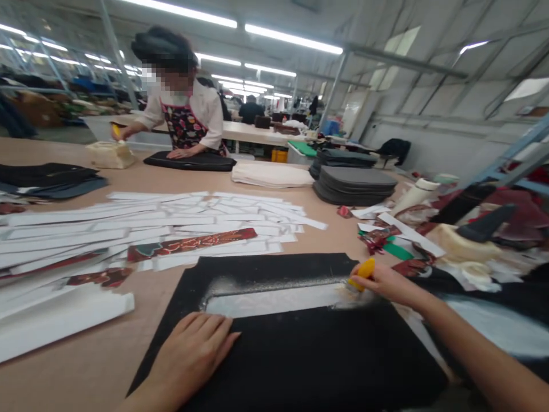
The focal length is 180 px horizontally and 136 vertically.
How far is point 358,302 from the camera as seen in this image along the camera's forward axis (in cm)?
35.3

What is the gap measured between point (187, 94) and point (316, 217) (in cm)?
97.8

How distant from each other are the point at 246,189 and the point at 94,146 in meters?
0.639

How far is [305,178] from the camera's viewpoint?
927mm

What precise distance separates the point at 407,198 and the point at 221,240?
67.9 centimetres

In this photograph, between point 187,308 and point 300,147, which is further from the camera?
point 300,147

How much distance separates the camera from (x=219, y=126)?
1044mm

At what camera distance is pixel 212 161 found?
3.265 feet

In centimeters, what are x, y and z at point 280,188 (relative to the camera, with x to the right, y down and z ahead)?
(2.7, -10.9, 82.3)

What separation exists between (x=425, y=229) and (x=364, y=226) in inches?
8.49

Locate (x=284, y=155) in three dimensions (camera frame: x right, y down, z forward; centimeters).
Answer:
(14.1, -95.5, 259.0)

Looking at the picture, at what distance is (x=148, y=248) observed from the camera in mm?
419

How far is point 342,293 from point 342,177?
0.544 m

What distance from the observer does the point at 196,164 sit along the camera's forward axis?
36.55 inches

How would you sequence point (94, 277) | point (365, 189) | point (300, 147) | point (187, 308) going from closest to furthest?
point (187, 308) < point (94, 277) < point (365, 189) < point (300, 147)

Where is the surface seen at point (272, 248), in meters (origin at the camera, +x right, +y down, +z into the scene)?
(-0.005, 0.151, 0.479)

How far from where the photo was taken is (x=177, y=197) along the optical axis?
2.168 ft

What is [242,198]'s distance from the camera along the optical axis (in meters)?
0.715

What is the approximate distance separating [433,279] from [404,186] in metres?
0.805

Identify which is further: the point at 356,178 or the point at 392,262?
the point at 356,178

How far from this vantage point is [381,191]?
28.43 inches

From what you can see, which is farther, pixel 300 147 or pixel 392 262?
pixel 300 147

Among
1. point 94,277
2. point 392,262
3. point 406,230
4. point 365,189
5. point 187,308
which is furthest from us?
point 365,189
